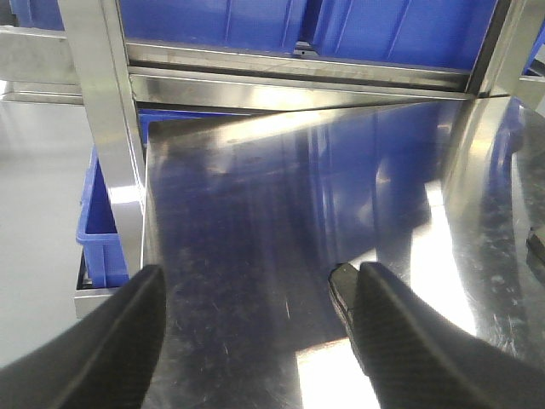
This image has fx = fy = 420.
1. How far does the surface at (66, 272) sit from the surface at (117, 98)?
Around 97.2 cm
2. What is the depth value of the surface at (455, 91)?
Around 74.1 cm
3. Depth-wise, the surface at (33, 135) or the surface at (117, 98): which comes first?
The surface at (117, 98)
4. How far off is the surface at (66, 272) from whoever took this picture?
Around 134.9 cm
